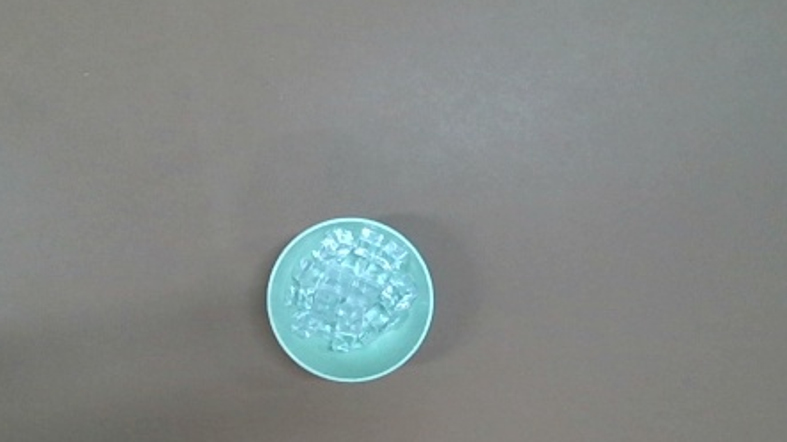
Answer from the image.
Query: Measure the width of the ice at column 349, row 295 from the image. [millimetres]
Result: 105 mm
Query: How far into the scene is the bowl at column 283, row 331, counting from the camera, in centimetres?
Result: 57.2 cm
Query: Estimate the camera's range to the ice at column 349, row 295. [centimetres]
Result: 58.0 cm
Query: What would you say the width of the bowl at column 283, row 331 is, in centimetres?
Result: 13.6 cm
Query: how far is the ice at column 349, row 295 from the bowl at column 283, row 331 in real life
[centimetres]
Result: 6.2 cm
